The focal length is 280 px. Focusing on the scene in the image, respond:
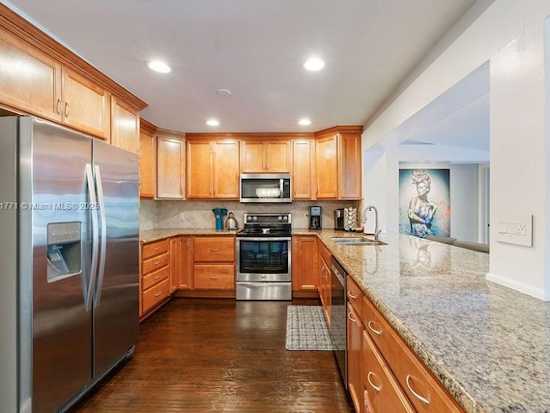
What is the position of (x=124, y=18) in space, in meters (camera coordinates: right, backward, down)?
(-0.84, -1.57, -1.05)

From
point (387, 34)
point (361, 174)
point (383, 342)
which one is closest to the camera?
point (383, 342)

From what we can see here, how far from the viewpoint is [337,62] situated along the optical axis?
199 cm

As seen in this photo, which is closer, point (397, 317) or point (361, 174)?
point (397, 317)

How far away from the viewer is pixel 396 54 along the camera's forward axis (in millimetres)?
1870

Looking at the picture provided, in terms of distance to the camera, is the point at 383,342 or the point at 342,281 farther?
the point at 342,281

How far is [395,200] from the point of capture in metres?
3.49

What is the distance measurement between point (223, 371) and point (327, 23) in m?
2.42

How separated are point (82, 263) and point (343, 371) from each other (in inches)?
69.0

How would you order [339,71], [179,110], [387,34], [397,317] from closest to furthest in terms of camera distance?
[397,317], [387,34], [339,71], [179,110]

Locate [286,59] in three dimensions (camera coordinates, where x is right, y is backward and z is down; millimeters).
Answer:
(86, -1965, -1048)

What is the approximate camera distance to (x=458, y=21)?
4.89ft

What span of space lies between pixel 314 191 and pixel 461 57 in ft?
8.44

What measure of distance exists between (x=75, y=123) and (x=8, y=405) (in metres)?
1.71

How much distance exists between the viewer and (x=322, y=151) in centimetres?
389

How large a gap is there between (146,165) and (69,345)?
2349 mm

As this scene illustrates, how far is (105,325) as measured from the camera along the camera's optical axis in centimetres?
189

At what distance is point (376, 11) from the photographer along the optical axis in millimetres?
1461

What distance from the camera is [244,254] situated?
3.67m

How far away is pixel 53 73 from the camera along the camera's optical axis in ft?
6.07

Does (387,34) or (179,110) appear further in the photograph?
(179,110)

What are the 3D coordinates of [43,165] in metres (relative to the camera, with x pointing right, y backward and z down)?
(-1.18, -1.44, -0.21)

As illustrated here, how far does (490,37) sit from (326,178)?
2638mm
